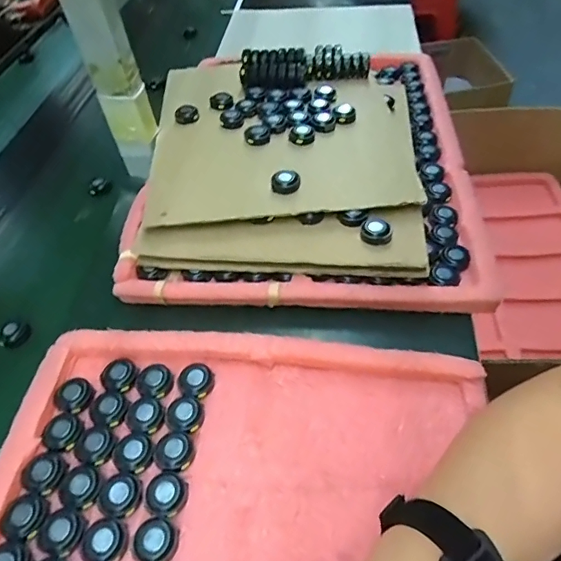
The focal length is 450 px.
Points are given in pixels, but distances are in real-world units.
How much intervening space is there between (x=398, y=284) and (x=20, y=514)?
1.202ft

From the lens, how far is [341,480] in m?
0.340

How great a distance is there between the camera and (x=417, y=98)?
665 millimetres

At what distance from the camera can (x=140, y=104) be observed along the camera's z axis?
536mm

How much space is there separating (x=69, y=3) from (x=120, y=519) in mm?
463

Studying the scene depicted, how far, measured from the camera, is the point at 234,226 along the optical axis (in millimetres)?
468

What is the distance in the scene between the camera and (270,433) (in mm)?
366

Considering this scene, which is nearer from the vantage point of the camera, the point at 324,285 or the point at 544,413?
the point at 544,413

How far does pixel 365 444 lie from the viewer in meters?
0.358

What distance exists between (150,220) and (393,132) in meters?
0.319

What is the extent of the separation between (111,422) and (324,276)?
9.26 inches

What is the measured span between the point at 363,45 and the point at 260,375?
85.2cm

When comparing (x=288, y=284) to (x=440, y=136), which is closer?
(x=288, y=284)

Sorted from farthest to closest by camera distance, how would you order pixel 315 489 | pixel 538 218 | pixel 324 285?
pixel 538 218, pixel 324 285, pixel 315 489

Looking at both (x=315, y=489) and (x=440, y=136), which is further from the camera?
(x=440, y=136)

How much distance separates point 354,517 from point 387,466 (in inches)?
1.80

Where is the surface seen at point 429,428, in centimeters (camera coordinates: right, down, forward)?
(12.0, 11.9, 36.4)

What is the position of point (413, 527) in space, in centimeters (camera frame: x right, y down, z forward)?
(7.5, 13.9, 25.4)

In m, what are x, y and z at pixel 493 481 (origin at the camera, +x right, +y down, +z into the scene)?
(0.131, 0.124, 0.279)

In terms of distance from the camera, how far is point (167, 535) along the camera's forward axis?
0.311 m

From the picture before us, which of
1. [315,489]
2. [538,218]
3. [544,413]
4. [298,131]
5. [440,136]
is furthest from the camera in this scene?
[538,218]

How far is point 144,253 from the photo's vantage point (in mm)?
466

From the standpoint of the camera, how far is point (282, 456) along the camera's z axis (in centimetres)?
35.3
